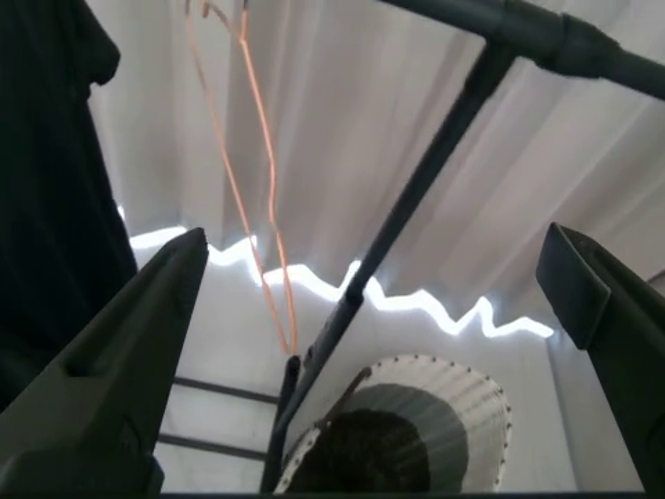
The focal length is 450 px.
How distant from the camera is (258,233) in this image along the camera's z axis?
129.3 centimetres

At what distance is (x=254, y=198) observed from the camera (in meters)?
1.19

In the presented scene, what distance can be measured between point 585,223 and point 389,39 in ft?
2.12

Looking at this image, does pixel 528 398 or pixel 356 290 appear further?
pixel 528 398

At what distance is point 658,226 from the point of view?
103.8 centimetres

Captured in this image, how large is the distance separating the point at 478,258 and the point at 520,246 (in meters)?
0.12

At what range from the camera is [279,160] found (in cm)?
105.6

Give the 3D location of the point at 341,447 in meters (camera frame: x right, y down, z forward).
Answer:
(0.025, 0.507, 1.142)

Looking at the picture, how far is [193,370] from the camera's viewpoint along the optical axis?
46.29 inches

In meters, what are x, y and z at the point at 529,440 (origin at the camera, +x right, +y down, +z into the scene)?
(0.580, 0.559, 1.286)

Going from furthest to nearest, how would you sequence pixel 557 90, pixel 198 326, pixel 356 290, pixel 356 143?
pixel 198 326 > pixel 356 143 > pixel 557 90 > pixel 356 290

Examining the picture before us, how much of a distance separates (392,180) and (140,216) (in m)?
0.71

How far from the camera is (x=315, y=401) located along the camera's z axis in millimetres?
1207

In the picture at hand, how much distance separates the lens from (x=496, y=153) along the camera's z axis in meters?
0.92

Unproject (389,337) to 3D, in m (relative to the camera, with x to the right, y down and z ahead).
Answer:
(0.177, 0.268, 1.357)

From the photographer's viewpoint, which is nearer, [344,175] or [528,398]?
[344,175]

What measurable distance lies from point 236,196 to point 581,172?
0.81m

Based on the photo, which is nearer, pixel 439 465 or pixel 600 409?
pixel 439 465

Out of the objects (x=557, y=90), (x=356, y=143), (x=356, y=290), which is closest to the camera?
(x=356, y=290)

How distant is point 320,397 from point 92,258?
0.76 metres

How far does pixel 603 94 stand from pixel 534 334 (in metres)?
0.93

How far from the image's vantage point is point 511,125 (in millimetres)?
861

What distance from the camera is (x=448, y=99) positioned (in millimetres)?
859
